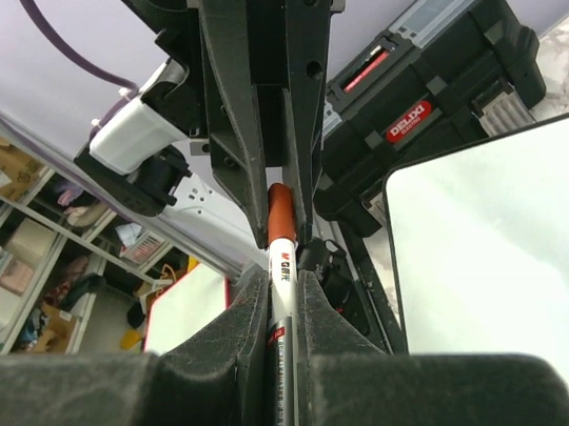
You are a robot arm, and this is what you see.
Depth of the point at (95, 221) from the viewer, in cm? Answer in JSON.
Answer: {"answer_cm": 256.9}
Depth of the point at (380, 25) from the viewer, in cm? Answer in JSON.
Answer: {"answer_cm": 73.7}
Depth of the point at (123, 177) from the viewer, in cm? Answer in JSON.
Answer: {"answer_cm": 49.2}
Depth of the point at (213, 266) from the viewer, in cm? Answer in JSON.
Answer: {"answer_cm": 97.2}
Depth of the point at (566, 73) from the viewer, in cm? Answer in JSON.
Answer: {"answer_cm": 64.1}
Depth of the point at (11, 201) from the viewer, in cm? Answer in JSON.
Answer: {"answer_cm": 229.4}
